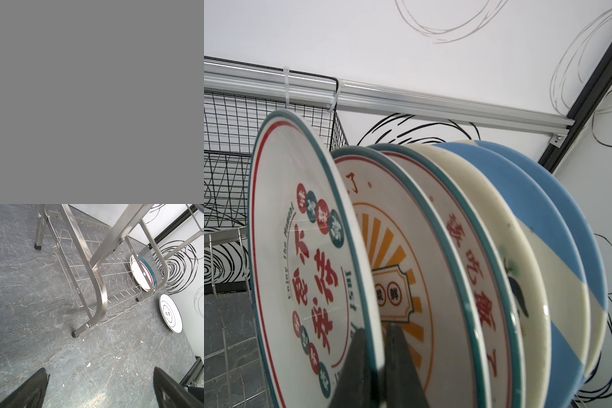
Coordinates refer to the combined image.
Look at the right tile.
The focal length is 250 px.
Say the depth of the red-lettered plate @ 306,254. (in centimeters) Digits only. 15.3
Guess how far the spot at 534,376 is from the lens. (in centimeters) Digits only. 11.9
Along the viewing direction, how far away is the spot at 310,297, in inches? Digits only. 6.1
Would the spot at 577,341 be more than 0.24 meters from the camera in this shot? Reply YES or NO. NO
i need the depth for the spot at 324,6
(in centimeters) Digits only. 31.1
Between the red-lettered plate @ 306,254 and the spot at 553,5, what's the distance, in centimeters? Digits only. 53.2
